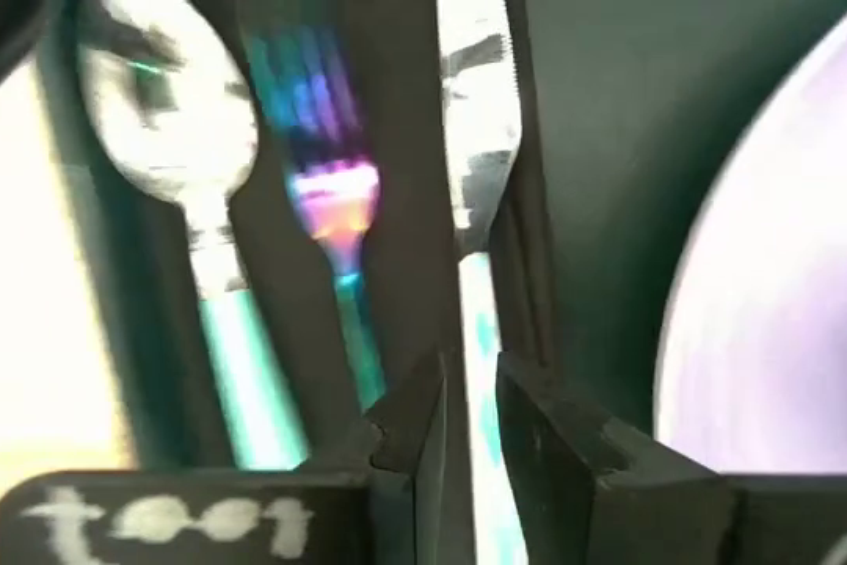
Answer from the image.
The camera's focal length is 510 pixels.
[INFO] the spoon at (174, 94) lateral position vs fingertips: 3.2 inches to the left
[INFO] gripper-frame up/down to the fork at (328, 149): 1.7 inches up
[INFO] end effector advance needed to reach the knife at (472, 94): 2.1 inches
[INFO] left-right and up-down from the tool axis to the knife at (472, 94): 0.1 inches to the right; 2.3 inches up
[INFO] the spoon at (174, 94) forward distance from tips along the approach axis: 2.1 inches
